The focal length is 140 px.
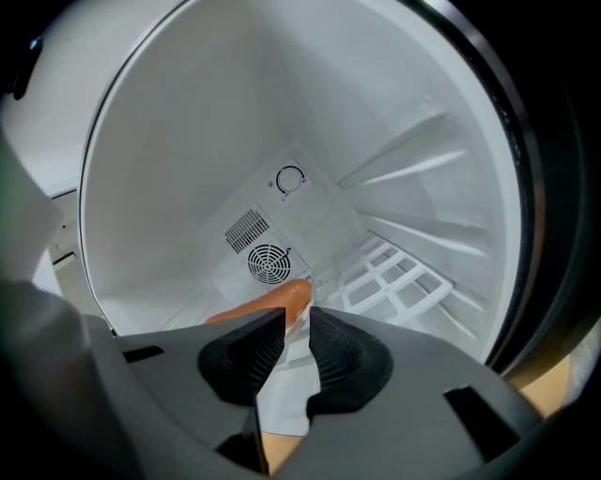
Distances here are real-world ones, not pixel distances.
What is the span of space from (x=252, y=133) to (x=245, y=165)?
2.29 inches

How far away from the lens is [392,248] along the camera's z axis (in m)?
0.128

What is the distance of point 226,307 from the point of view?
0.922ft

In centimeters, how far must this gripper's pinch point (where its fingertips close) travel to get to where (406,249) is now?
10.6

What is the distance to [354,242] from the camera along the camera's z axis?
208 millimetres

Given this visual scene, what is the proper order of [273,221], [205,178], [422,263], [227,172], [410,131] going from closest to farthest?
[410,131] → [422,263] → [205,178] → [227,172] → [273,221]

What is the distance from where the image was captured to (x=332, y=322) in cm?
7.7

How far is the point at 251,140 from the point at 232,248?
0.612ft

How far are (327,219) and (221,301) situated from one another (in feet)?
0.942

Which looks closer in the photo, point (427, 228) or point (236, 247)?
point (427, 228)

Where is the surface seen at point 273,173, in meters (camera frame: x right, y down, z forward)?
(-0.040, -0.096, 0.203)

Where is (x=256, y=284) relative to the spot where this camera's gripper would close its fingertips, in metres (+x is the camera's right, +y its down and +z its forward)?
(-0.078, 0.040, 0.155)

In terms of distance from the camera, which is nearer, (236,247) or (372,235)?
(372,235)

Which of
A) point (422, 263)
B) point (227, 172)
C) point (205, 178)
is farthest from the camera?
point (227, 172)

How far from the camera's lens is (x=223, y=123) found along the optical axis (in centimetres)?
8.3

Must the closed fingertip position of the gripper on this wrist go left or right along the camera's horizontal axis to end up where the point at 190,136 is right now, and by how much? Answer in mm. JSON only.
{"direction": "left", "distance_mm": 72}

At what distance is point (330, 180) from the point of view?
0.637 feet

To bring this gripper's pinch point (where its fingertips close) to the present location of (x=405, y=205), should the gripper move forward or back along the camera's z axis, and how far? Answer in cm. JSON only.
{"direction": "back", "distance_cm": 3.6}

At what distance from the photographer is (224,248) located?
0.813 ft

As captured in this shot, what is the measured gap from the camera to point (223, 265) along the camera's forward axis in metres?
0.259

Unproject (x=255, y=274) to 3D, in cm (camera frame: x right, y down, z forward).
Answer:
(-8.0, 6.7, 24.3)

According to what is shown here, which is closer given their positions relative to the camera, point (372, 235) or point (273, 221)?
point (372, 235)

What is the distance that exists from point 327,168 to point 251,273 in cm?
22.0

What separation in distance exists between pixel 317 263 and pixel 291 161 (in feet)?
0.552

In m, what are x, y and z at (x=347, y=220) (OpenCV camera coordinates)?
(0.073, -0.025, 0.210)

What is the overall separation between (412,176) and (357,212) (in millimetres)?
138

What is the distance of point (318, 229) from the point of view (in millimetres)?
220
